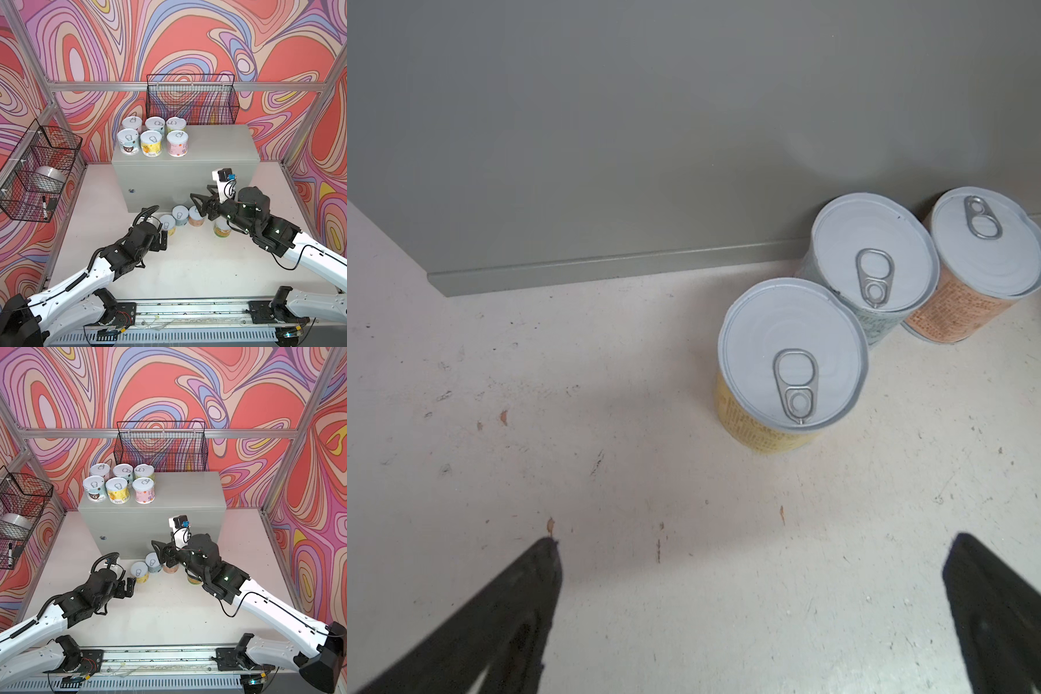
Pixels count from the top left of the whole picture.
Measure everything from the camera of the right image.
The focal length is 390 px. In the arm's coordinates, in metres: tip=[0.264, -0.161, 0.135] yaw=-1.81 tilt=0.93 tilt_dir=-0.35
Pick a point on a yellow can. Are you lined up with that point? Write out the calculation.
Yellow can: at (791, 354)
Where the gripper would land if lowered vertically: (709, 554)
Offset right in the image: about 0.032 m
Offset up in the image: about 0.082 m
Image right, in the arm's axes = (cos(yaw), sin(yaw)) = (cos(-1.81), sin(-1.81)) = (-0.237, -0.972)
Image up, in the arm's axes = (-sin(yaw), cos(yaw)) = (0.972, -0.237)
Move = offset right * image right + offset up * image up = 0.032 * (-0.237, -0.972) + 0.082 * (0.972, -0.237) = (0.072, -0.051) m
Goal = tip + move = (0.264, -0.161) + (0.072, -0.051) = (0.336, -0.212) m
Distance to move = sqrt(0.072^2 + (-0.051)^2) = 0.088 m
Lined up (within 0.02 m)? 0.088 >= 0.02, so no
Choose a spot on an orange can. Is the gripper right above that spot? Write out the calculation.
Orange can: at (984, 246)
Where the gripper would land if lowered vertically: (709, 554)
Offset right in the image: about 0.151 m
Offset up in the image: about 0.152 m
Image right, in the arm's axes = (cos(yaw), sin(yaw)) = (cos(-1.81), sin(-1.81)) = (-0.237, -0.972)
Image up, in the arm's axes = (-sin(yaw), cos(yaw)) = (0.972, -0.237)
Move = offset right * image right + offset up * image up = 0.151 * (-0.237, -0.972) + 0.152 * (0.972, -0.237) = (0.112, -0.183) m
Goal = tip + move = (0.264, -0.161) + (0.112, -0.183) = (0.376, -0.344) m
Distance to move = sqrt(0.112^2 + (-0.183)^2) = 0.215 m
Lined up (within 0.02 m)? 0.215 >= 0.02, so no
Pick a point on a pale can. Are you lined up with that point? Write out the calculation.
Pale can: at (875, 258)
Where the gripper would land if lowered vertically: (709, 554)
Offset right in the image: about 0.082 m
Offset up in the image: about 0.138 m
Image right, in the arm's axes = (cos(yaw), sin(yaw)) = (cos(-1.81), sin(-1.81)) = (-0.237, -0.972)
Image up, in the arm's axes = (-sin(yaw), cos(yaw)) = (0.972, -0.237)
Move = offset right * image right + offset up * image up = 0.082 * (-0.237, -0.972) + 0.138 * (0.972, -0.237) = (0.115, -0.112) m
Goal = tip + move = (0.264, -0.161) + (0.115, -0.112) = (0.379, -0.273) m
Distance to move = sqrt(0.115^2 + (-0.112)^2) = 0.161 m
Lined up (within 0.02 m)? 0.161 >= 0.02, so no
